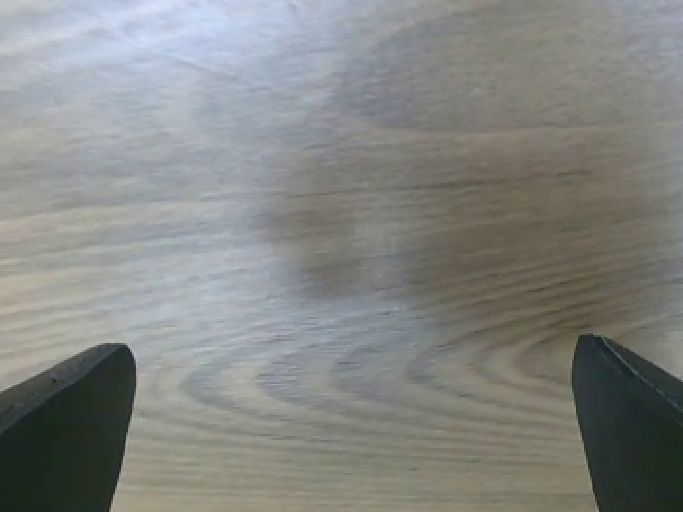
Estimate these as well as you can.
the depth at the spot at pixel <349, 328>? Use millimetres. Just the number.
188

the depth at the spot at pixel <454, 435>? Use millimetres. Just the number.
191

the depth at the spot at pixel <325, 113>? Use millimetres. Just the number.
173

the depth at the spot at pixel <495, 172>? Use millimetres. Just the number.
169

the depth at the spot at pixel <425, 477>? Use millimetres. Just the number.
196

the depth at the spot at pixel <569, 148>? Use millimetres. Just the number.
163

